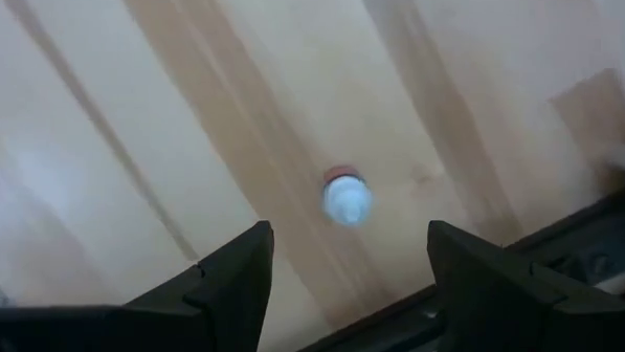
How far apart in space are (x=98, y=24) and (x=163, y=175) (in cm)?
7.0

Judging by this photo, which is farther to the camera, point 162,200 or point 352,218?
point 162,200

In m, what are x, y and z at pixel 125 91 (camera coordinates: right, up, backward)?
(-0.084, 0.038, -0.153)

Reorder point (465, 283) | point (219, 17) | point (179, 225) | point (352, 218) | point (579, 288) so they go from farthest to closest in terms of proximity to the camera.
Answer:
point (179, 225)
point (219, 17)
point (352, 218)
point (465, 283)
point (579, 288)

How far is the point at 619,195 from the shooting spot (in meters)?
0.159

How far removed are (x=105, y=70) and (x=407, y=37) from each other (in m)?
0.133

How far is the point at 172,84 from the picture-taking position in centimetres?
15.2

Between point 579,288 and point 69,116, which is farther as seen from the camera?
point 69,116

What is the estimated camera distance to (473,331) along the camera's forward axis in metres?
0.081

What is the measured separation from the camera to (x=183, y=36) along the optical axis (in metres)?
0.147

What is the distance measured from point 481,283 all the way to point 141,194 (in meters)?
0.149

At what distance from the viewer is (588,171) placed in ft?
0.518

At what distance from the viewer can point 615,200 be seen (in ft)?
0.517

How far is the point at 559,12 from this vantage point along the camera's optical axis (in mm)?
143

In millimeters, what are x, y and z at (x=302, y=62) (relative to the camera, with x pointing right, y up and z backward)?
(-4, 50, -149)

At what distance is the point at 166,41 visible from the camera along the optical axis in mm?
148

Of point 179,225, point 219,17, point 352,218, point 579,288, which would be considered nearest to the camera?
point 579,288

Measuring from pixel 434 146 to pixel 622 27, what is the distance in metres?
0.093

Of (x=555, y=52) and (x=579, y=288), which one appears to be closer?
(x=579, y=288)

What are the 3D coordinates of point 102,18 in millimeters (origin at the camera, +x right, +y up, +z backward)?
(-90, 67, -146)

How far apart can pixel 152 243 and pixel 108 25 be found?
0.101 meters

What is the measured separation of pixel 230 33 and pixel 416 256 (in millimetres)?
136

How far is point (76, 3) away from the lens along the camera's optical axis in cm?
14.5
